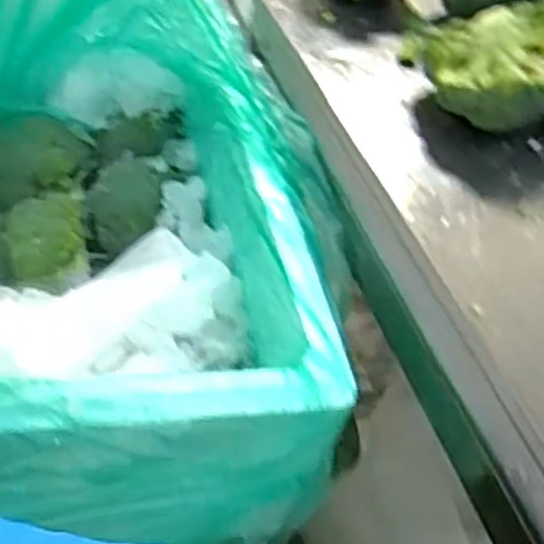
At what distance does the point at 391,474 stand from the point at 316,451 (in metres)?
0.429

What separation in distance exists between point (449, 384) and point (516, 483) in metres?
0.080

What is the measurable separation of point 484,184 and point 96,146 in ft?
1.346

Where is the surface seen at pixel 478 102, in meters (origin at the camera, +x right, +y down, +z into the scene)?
(0.165, -0.139, 0.644)

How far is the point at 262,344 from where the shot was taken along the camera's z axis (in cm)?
65.6

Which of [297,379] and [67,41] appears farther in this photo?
[67,41]

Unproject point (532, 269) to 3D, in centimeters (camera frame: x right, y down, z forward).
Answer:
(19.8, -0.2, 61.7)

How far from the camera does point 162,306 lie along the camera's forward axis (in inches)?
25.21

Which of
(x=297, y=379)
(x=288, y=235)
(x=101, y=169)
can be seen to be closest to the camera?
(x=297, y=379)

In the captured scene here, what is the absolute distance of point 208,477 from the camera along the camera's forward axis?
1.870 ft

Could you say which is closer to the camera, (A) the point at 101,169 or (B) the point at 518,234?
(B) the point at 518,234

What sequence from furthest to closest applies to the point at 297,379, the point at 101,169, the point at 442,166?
1. the point at 101,169
2. the point at 442,166
3. the point at 297,379

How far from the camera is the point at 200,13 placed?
750 millimetres

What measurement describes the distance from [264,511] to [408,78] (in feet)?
1.344

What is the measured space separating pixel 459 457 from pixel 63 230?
0.430 meters

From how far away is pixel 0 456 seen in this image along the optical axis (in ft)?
1.591

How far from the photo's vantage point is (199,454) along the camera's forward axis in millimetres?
535

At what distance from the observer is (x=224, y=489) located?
590 mm

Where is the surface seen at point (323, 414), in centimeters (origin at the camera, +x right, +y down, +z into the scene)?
(3.4, 9.9, 53.1)

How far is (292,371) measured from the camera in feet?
1.728

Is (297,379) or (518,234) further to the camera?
(518,234)

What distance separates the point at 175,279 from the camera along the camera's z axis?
648 mm

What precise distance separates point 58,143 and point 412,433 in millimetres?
554
